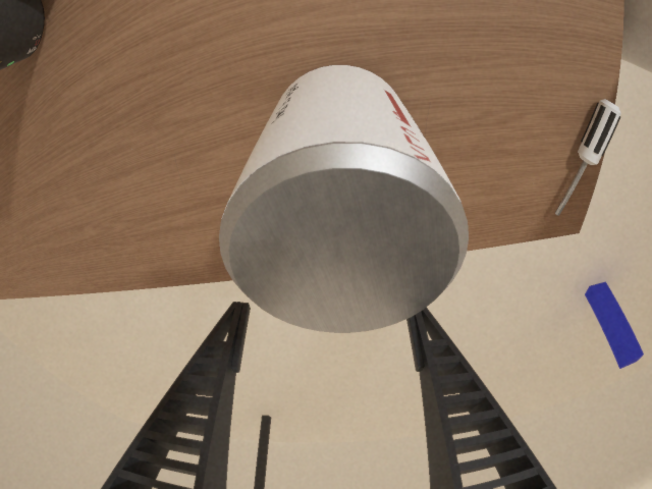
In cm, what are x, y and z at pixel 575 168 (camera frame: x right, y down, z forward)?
(18.2, -5.5, 17.4)

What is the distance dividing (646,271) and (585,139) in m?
2.312

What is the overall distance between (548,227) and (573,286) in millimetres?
1724

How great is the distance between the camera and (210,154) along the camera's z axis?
0.181m

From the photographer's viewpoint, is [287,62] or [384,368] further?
[384,368]

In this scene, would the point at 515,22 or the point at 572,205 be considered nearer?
the point at 515,22

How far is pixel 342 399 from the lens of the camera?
2404 mm

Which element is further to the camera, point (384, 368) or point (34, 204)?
point (384, 368)

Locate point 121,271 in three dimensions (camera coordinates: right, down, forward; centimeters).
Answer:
(-19.9, 2.6, 26.1)

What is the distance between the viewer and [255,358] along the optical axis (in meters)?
1.906

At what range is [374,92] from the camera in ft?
0.349

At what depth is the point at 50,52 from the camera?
0.121 meters

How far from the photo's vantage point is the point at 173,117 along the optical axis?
0.164 metres

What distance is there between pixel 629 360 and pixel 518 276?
32.92 inches

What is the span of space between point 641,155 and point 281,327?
1974 mm

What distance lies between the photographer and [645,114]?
70.4 cm

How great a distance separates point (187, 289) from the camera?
1.447 m
